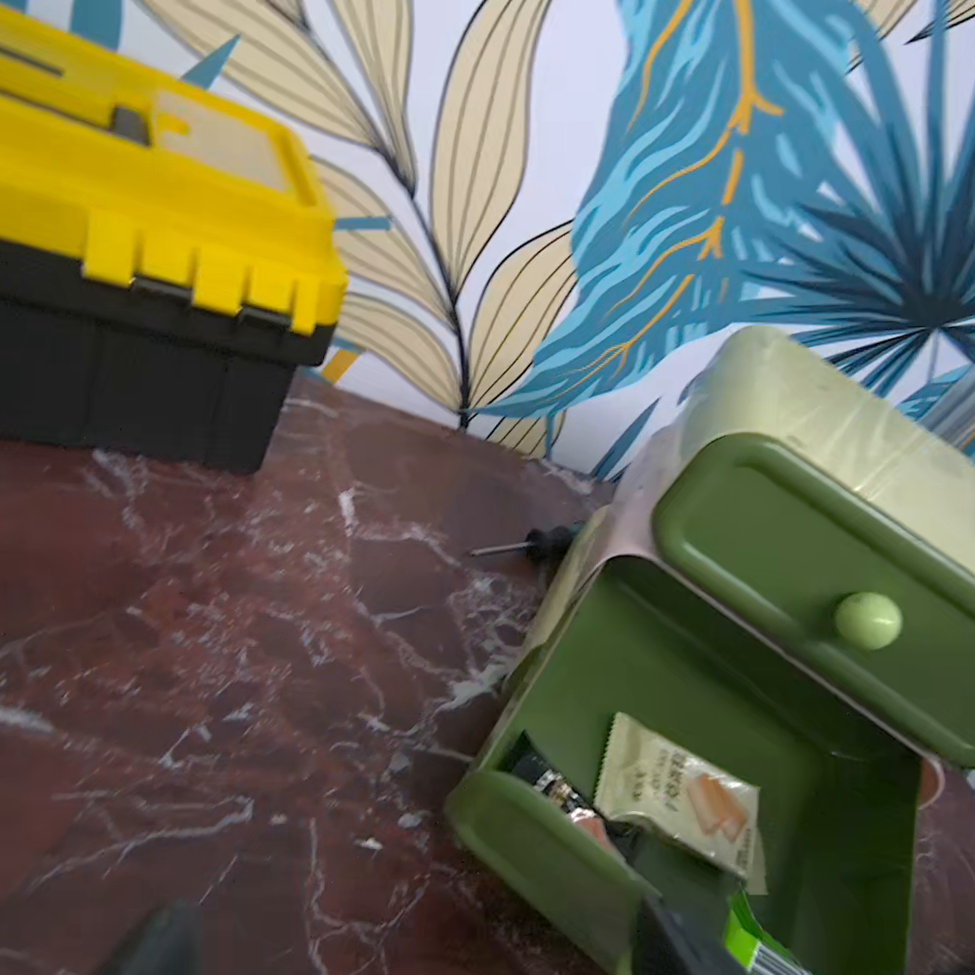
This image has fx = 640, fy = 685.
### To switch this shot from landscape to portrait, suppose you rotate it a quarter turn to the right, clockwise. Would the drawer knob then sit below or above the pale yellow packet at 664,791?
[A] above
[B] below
[B] below

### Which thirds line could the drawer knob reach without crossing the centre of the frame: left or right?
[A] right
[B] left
[A] right

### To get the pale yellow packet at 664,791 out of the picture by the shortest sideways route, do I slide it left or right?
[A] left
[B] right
[B] right

